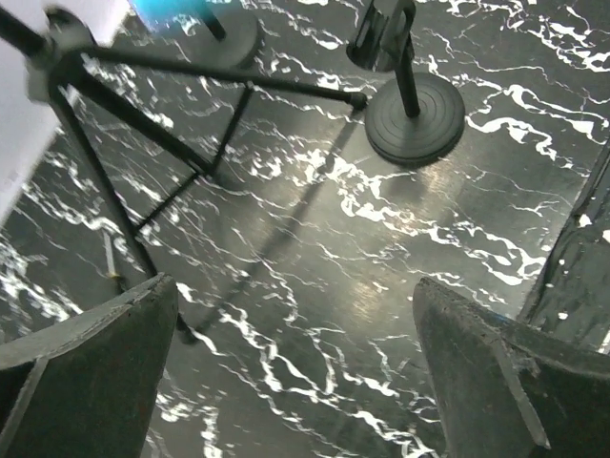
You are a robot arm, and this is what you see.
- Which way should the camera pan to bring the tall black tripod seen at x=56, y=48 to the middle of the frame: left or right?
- left
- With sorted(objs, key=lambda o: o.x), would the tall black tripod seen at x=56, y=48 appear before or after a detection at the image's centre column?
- before
